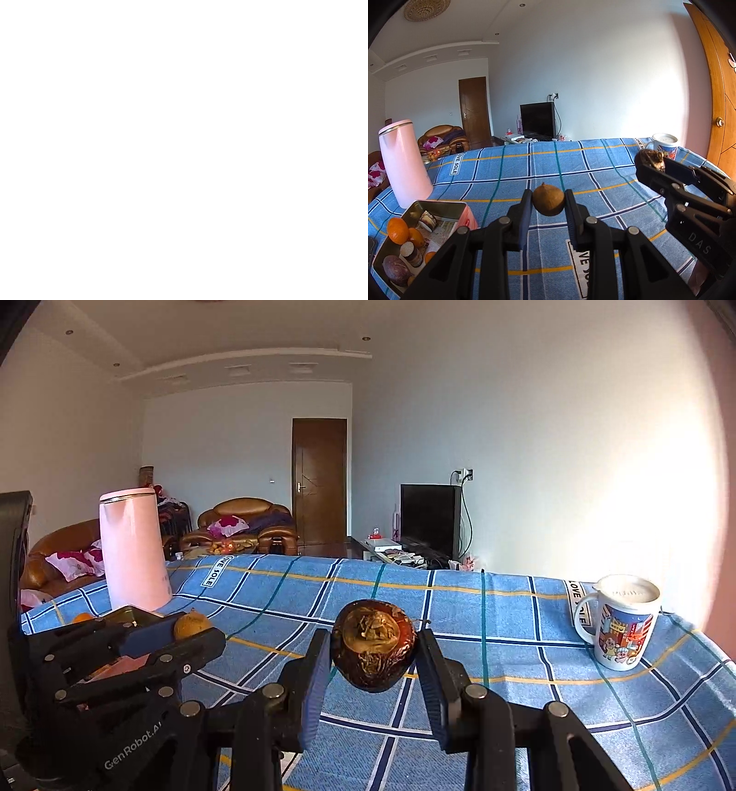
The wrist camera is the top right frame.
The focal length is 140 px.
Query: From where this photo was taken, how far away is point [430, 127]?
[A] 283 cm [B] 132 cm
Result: A
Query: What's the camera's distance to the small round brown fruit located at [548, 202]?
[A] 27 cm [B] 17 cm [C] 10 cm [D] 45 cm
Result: C
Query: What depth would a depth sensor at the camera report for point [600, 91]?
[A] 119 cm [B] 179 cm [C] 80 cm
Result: A
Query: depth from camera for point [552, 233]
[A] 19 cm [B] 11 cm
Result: A
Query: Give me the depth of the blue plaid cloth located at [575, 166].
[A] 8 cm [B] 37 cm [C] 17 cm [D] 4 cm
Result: B
